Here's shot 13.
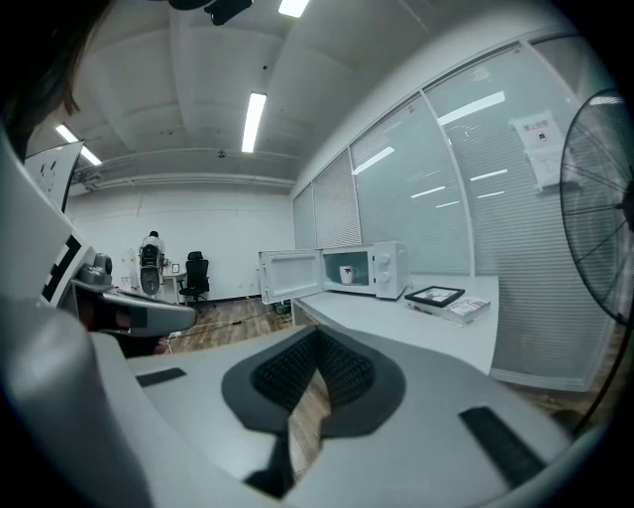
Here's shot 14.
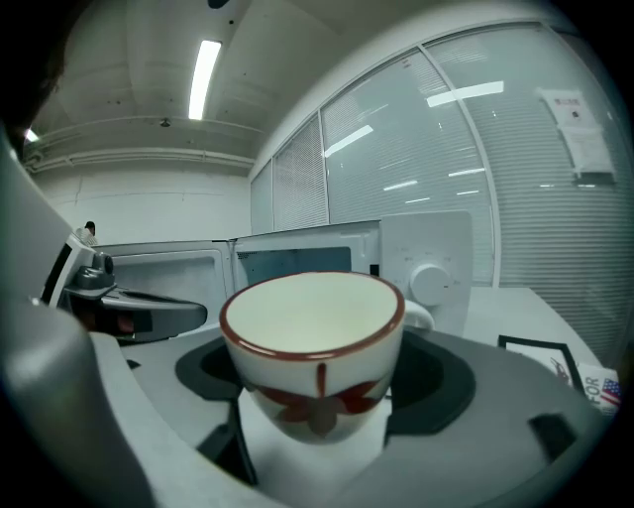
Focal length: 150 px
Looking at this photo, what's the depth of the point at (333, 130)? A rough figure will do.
4 feet.
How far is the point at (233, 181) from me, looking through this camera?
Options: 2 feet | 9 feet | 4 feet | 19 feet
9 feet
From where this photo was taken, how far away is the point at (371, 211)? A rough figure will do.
3 feet.
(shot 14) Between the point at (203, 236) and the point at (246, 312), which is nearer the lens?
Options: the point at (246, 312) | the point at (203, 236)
the point at (246, 312)
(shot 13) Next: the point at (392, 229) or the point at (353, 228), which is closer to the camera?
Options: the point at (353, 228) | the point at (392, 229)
the point at (392, 229)
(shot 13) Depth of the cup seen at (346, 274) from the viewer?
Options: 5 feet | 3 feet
3 feet
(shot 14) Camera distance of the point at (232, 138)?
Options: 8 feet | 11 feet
8 feet
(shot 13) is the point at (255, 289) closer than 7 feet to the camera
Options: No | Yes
No
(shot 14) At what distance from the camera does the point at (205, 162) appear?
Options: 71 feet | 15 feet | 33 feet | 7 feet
7 feet
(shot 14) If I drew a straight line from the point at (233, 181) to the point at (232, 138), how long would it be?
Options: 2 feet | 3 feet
3 feet
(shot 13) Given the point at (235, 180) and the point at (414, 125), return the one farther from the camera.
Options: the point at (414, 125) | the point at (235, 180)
the point at (235, 180)
